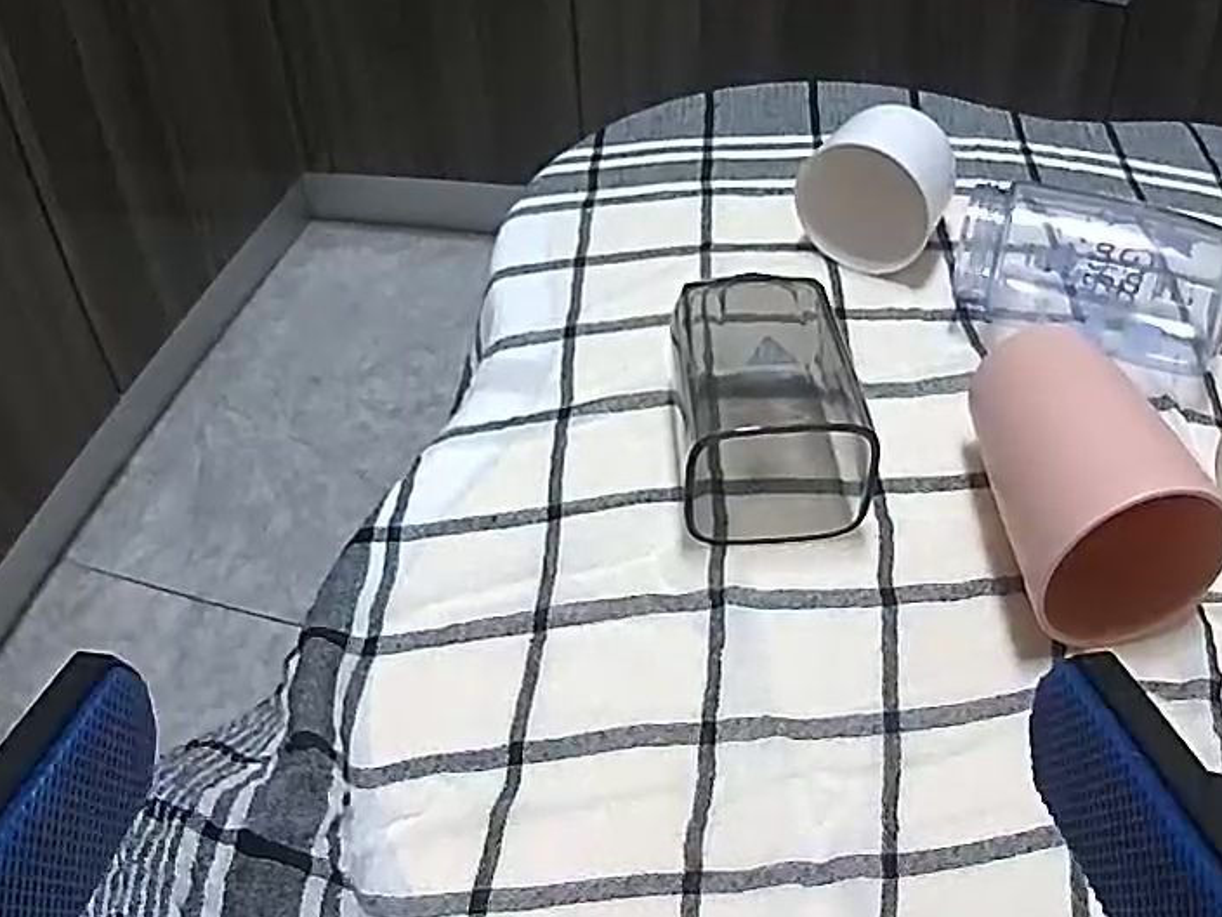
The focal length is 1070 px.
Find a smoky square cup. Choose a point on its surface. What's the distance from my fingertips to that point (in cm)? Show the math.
Where the fingertips would meet: pixel (591, 637), depth ~ 13.1 cm
Smoky square cup: pixel (771, 433), depth ~ 42.0 cm
Forward = object depth - fingertip depth = 42.0 - 13.1 = 28.9 cm
Right of the fingertips ~ 7.1 cm
Down from the fingertips ~ -0.5 cm
Distance = sqrt(forward**2 + right**2 + down**2) = sqrt(28.9**2 + 7.1**2 + (-0.5)**2) = 29.8 cm
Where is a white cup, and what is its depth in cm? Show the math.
Location: (875, 184)
Edge pixels: (842, 264), (907, 107)
Size in pixels = sqrt((907 - 842)**2 + (264 - 107)**2) = 170 px
Physical size ~ 8.2 cm
Distance from the camera = focal length * physical size / size in pixels = 1070 * 8.2 / 170 = 51.6 cm
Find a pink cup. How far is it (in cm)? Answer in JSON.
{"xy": [1101, 511], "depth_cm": 29.5}
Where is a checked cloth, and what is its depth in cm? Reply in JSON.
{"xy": [780, 832], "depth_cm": 29.2}
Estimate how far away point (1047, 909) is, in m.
0.262
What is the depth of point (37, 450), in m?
0.936
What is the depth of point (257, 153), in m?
1.257
